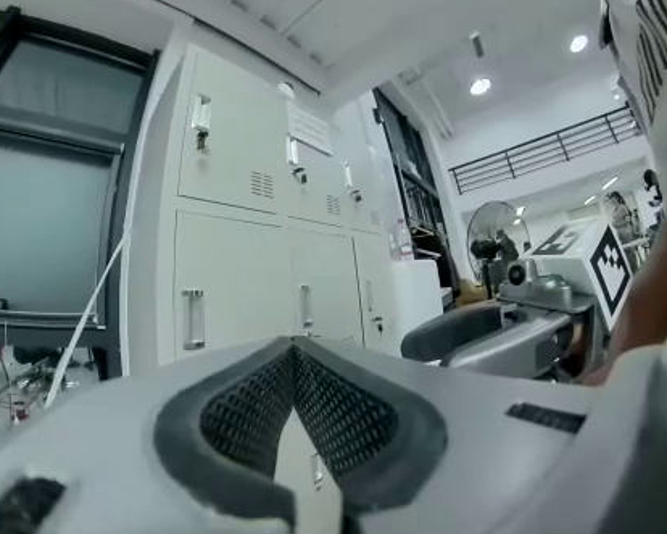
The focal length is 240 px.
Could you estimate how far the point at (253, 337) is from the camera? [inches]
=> 19.4 in
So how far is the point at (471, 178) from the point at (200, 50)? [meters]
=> 6.739 m
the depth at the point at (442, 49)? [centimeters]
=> 120.3 cm
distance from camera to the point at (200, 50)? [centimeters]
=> 41.3 cm
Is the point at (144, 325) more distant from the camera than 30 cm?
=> yes
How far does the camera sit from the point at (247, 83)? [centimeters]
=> 53.5 cm
